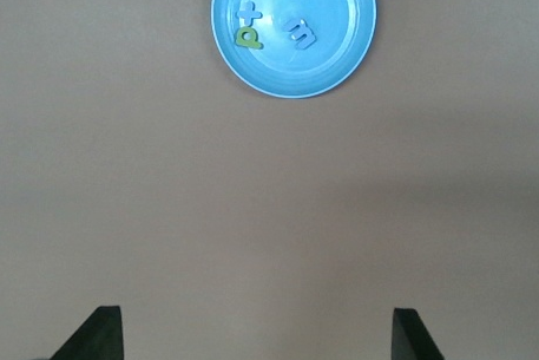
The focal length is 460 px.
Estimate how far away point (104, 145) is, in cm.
62.2
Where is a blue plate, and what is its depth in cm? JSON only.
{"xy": [344, 4], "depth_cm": 56.2}
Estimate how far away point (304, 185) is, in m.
0.620
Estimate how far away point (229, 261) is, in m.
0.648
